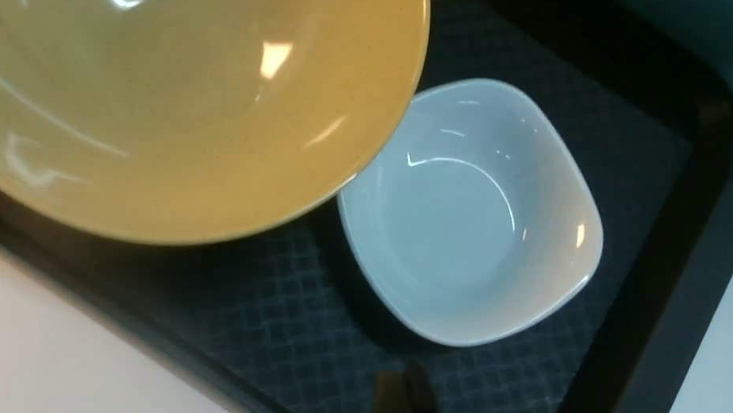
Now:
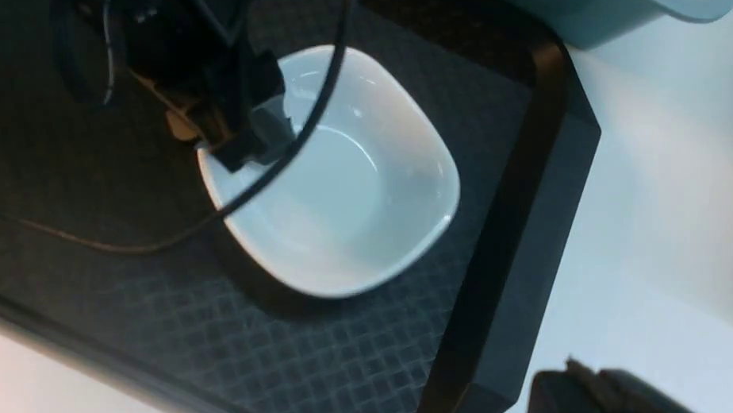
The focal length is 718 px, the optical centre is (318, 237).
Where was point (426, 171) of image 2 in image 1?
[568, 227]
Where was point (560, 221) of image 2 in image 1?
[706, 301]
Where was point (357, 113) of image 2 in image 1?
[505, 156]
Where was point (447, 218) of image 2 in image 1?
[585, 282]
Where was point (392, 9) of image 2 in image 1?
[552, 39]
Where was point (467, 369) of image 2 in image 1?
out of view
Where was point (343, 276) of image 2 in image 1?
[464, 327]
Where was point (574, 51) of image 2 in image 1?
out of view
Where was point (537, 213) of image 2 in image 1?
[683, 289]
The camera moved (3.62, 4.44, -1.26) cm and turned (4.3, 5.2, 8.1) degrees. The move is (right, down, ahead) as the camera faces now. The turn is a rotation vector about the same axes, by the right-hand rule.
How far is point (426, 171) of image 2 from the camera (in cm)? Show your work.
In image 1: (568, 227)
Lens distortion: small
With the camera's turn undone = (568, 227) rotated by (-4.3, -5.2, -8.1) degrees = (497, 251)
Disparity in y = 251 − 171 = 80 px
Pixels from centre = 251 − 237 = 14 px
Depth = (focal length × move down − pixels from centre × move ahead) ÷ disparity = (718 × 4.44 − 14 × (-1.26)) ÷ 80 = (3187.92 − (-17.64)) ÷ 80 = 3205.56 ÷ 80 = 40.1 cm
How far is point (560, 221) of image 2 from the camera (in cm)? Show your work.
In image 1: (706, 301)
Lens distortion: small
With the camera's turn undone = (706, 301) rotated by (-4.3, -5.2, -8.1) degrees = (636, 303)
Disparity in y = 303 − 221 = 82 px
Pixels from centre = 303 − 237 = 66 px
Depth = (focal length × move down − pixels from centre × move ahead) ÷ disparity = (718 × 4.44 − 66 × (-1.26)) ÷ 82 = (3187.92 − (-83.16)) ÷ 82 = 3271.08 ÷ 82 = 39.9 cm
